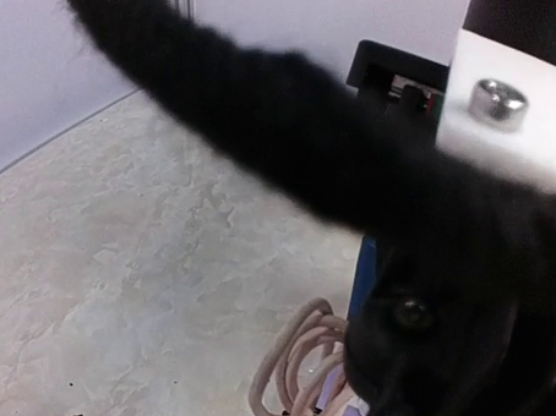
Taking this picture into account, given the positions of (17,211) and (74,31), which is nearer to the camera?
(17,211)

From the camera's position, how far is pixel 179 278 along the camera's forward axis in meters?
0.283

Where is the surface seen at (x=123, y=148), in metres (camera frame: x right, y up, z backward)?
(-0.163, 0.065, -0.437)

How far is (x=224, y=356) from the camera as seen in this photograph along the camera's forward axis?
0.232m

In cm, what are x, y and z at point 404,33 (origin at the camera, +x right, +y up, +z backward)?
(18.3, 25.3, -57.5)

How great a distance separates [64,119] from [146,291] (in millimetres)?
354

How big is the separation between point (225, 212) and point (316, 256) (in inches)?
3.38

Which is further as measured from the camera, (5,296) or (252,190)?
(252,190)

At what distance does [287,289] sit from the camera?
278 mm

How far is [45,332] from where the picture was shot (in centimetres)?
23.7

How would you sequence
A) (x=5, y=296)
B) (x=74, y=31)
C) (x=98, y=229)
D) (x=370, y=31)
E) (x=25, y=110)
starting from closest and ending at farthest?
(x=5, y=296), (x=98, y=229), (x=25, y=110), (x=74, y=31), (x=370, y=31)

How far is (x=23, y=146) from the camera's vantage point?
454 mm

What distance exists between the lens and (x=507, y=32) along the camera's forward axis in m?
0.091

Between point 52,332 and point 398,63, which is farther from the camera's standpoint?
point 52,332

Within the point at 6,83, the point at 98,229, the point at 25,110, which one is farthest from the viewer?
the point at 25,110

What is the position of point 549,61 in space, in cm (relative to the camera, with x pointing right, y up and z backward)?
(6.4, 3.6, -8.5)

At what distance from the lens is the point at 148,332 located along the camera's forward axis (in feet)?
0.799

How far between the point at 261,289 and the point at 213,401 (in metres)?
0.088

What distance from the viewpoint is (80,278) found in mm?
278

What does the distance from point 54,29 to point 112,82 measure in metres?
0.136

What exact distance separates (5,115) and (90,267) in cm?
26.8

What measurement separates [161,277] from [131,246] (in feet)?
0.141

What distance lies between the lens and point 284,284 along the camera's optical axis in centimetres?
28.2
